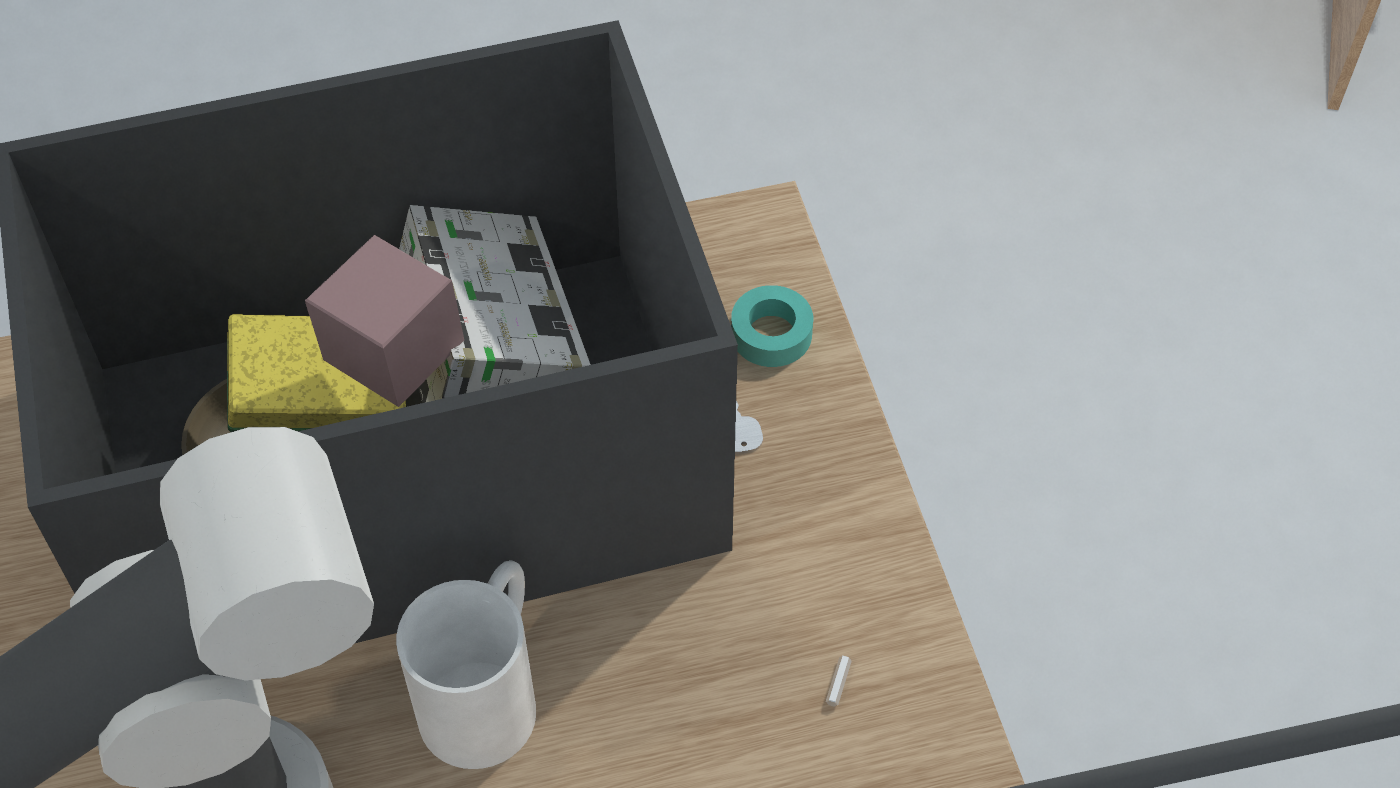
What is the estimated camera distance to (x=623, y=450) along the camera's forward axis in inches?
43.38

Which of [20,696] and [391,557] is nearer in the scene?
[20,696]

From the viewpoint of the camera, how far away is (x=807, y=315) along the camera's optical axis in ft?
4.311

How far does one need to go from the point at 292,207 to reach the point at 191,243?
69 mm

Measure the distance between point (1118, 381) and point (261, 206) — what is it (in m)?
1.280

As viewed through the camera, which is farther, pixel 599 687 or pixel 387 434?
pixel 599 687

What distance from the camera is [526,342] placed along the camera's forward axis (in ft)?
3.841

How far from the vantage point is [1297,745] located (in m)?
0.762

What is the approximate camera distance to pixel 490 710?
1.088 metres

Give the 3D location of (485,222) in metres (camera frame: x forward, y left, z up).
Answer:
(1.264, 0.140, 0.112)

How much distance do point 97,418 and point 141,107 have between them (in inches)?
53.60

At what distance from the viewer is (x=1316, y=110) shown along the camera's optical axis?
98.15 inches

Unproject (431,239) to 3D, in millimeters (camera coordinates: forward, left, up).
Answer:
(1229, 171, 98)

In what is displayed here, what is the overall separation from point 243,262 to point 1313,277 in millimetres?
1496

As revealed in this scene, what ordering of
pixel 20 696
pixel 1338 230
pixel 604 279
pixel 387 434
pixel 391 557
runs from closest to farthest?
pixel 20 696
pixel 387 434
pixel 391 557
pixel 604 279
pixel 1338 230

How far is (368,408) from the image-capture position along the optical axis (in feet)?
3.878

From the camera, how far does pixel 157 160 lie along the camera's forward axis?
1.168 metres

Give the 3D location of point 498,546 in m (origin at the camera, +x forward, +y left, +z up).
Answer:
(1.147, 0.120, -0.091)

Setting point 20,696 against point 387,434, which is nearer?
point 20,696

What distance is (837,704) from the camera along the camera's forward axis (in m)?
1.163

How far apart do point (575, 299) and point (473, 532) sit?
264 mm

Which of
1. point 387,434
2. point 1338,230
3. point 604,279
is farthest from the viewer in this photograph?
point 1338,230

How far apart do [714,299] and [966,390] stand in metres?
1.210
